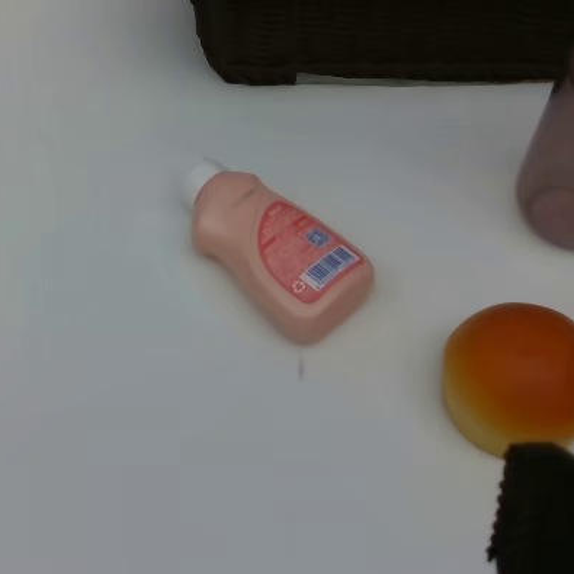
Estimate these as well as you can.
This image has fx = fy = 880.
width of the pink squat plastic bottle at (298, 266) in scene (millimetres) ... 47
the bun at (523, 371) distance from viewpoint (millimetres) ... 365
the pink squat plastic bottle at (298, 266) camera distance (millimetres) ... 411
